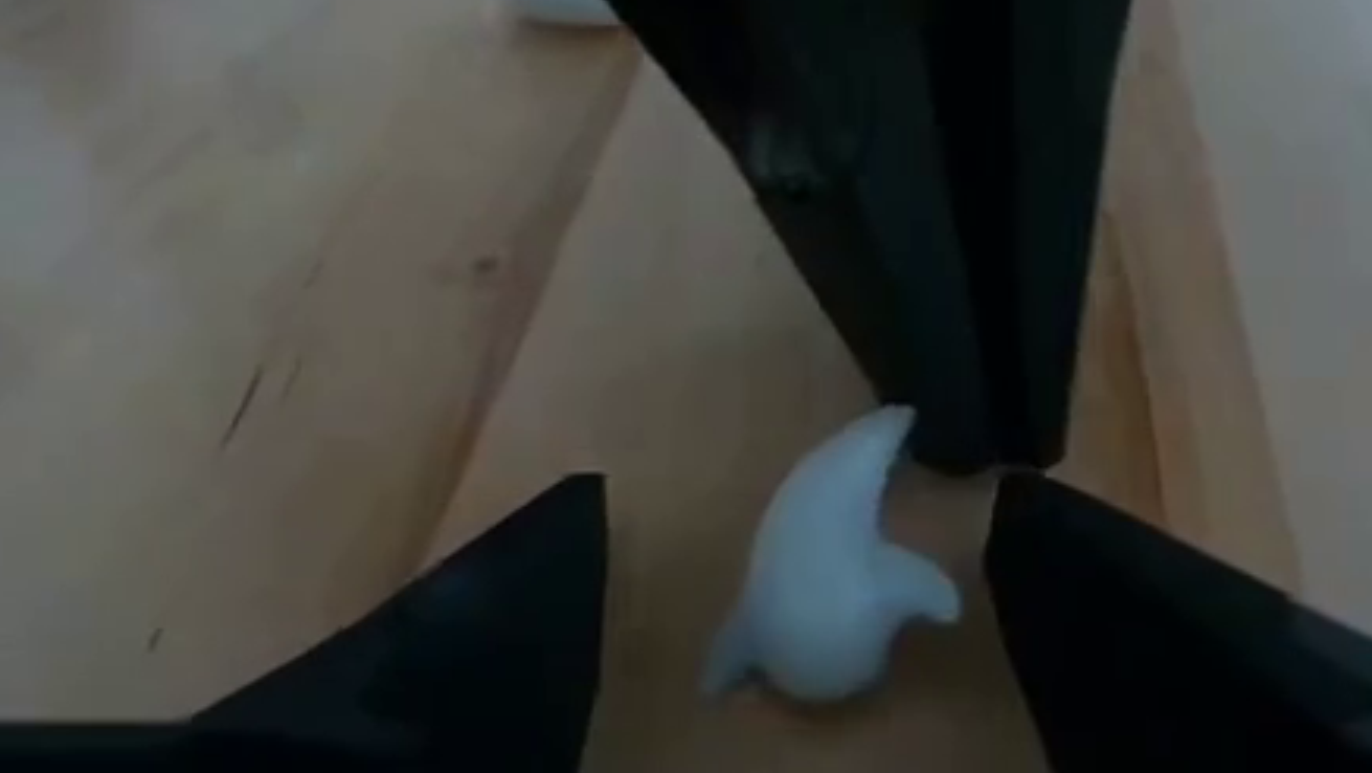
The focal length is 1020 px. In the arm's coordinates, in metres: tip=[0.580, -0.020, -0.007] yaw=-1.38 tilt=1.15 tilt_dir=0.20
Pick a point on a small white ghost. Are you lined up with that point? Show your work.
Small white ghost: pixel (827, 595)
Going straight down, the gripper lands at: (801, 516)
Offset right in the image ≈ 0.000 m
Offset up in the image ≈ -0.015 m
Image right, in the arm's axes = (cos(yaw), sin(yaw)) = (cos(-1.38), sin(-1.38)) = (0.190, -0.982)
Image up, in the arm's axes = (-sin(yaw), cos(yaw)) = (0.982, 0.190)
Move = offset right * image right + offset up * image up = 0.000 * (0.190, -0.982) + (-0.015) * (0.982, 0.190) = (-0.015, -0.003) m
New position = tip + move = (0.580, -0.020) + (-0.015, -0.003) = (0.565, -0.023) m
Distance to move = sqrt((-0.015)^2 + (-0.003)^2) = 0.015 m
Lined up (within 0.02 m)? 0.015 < 0.02, so yes
